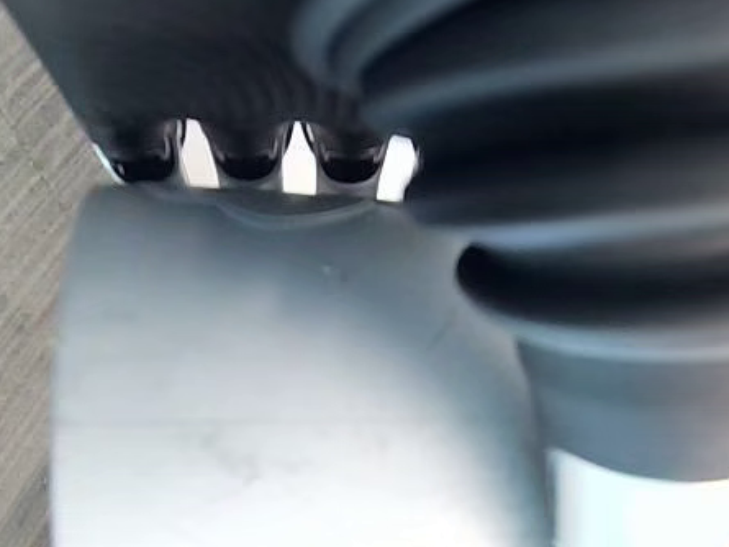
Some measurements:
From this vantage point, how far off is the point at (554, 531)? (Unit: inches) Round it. Approximately 3 inches
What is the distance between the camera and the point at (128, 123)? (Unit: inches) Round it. Approximately 4 inches
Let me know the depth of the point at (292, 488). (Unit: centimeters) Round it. Approximately 7 centimeters
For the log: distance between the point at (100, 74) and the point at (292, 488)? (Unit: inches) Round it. Approximately 3 inches
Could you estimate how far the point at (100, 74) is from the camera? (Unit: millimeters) Approximately 76 millimeters
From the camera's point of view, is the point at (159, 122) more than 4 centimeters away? Yes
